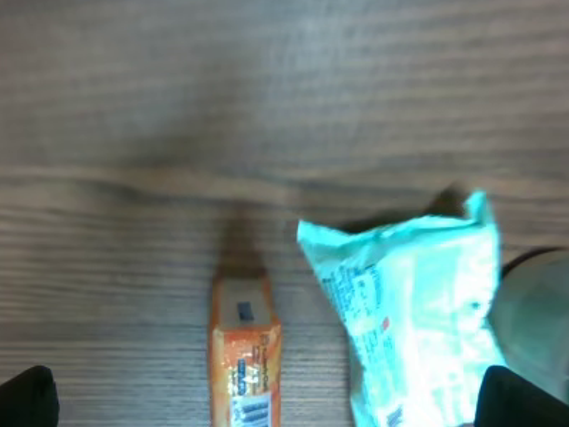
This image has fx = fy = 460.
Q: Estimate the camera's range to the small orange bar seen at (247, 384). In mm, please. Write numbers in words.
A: One hundred sixty-four millimetres
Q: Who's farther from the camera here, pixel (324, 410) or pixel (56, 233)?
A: Pixel (324, 410)
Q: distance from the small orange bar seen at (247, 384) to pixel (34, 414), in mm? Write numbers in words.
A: Eighty-nine millimetres
